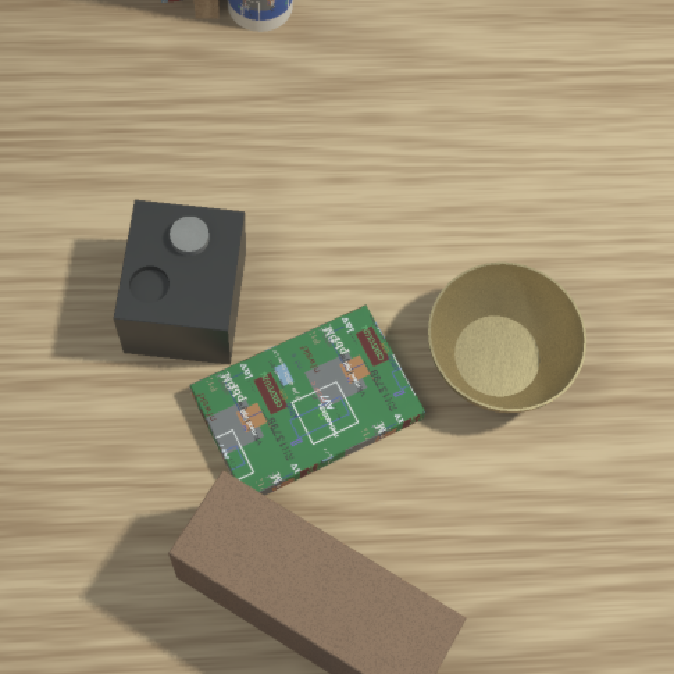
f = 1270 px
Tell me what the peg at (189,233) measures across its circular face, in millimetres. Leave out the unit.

27

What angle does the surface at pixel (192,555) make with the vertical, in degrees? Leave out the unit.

89

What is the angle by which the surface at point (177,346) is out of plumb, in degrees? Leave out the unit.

0

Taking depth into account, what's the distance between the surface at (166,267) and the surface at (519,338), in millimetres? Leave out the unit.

263

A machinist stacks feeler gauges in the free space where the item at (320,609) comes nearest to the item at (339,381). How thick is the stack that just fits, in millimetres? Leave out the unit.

5

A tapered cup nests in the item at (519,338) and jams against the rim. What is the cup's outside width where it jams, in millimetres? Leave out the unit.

108

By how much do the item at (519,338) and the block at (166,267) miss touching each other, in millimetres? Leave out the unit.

136

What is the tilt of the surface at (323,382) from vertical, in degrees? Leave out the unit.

90

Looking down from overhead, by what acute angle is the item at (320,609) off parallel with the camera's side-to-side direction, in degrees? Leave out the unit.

31

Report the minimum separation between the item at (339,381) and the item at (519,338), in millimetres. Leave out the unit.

23

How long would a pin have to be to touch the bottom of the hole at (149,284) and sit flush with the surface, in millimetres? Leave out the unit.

6

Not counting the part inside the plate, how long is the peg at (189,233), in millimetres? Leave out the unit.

7

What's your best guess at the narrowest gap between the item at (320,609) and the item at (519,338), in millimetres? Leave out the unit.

137

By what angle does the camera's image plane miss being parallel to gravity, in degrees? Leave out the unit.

69

